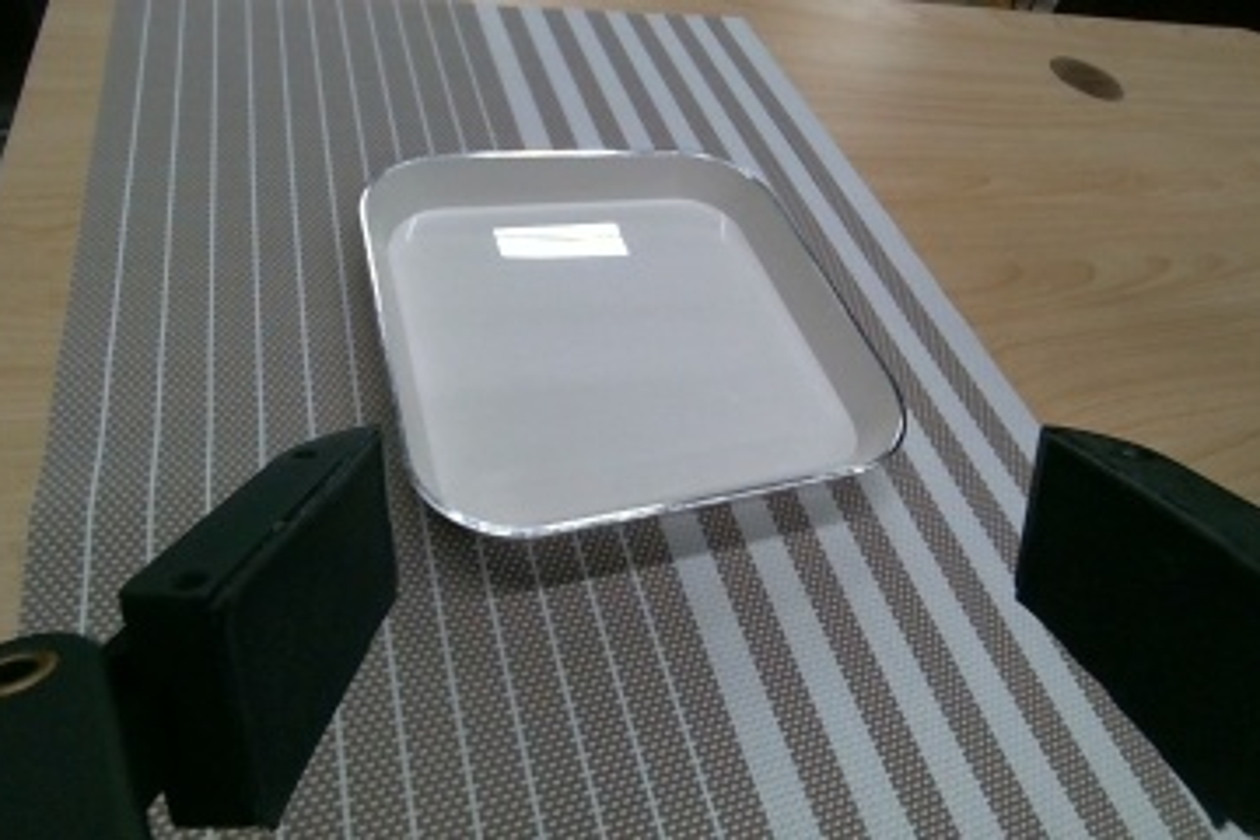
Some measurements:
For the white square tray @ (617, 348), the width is 15.1 centimetres.
